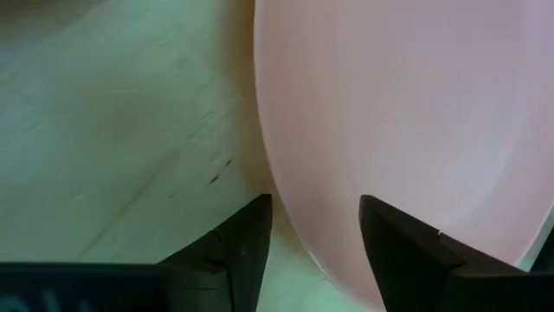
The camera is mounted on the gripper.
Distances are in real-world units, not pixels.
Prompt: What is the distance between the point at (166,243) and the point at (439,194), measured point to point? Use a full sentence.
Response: distance from the point at (166,243) to the point at (439,194) is roughly 14.1cm

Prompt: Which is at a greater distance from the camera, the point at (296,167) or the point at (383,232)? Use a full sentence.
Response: Checking the point at (296,167) against the point at (383,232), the farther from the camera turns out to be the point at (296,167).

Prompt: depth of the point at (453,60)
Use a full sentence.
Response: From where the picture was taken, the point at (453,60) is about 14.4cm away.

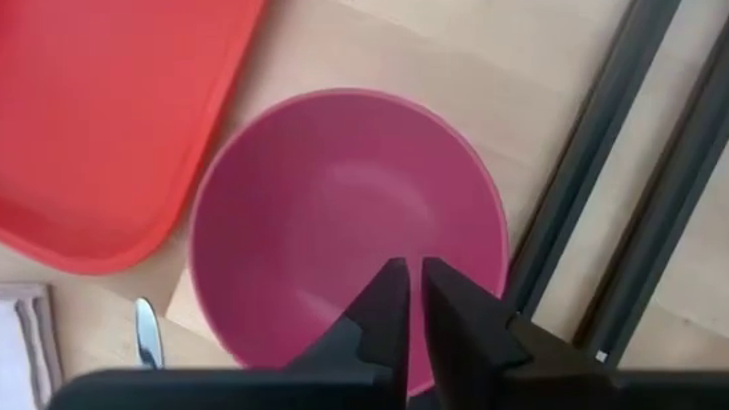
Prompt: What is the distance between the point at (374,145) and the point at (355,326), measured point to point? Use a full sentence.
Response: distance from the point at (374,145) to the point at (355,326) is roughly 17.6cm

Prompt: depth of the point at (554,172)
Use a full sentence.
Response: From where the picture was taken, the point at (554,172) is about 25.6cm away.

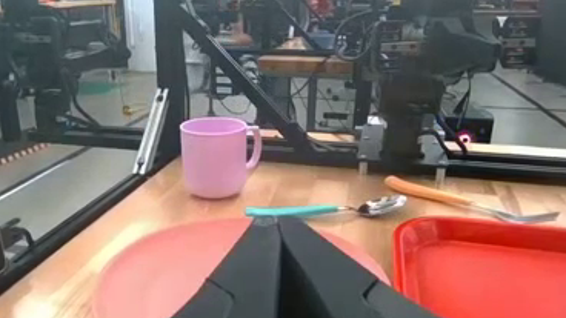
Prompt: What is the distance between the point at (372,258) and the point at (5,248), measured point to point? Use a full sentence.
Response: distance from the point at (372,258) to the point at (5,248) is roughly 35.0cm

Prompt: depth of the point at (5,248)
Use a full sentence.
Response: From where the picture was taken, the point at (5,248) is about 43.2cm away.

